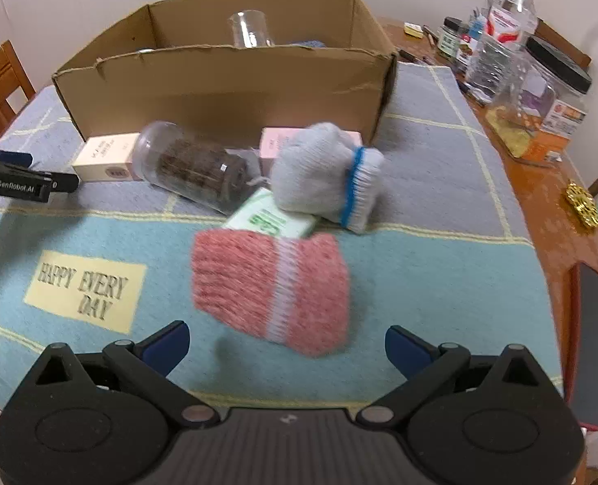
Operator: Please identify which of the cream KASI carton at pixel (105, 157) and the pink knit glove at pixel (270, 285) is nearest the camera.
[A] the cream KASI carton [B] the pink knit glove
Robot: [B]
Operator: camera to pixel (302, 280) distance pls
[A] 31.7cm [B] 3.1cm [C] 6.7cm [D] 14.6cm
Robot: [D]
Operator: Guess how far the green packet at pixel (270, 218) is from the lens.
[A] 33.5cm [B] 20.2cm
Robot: [B]
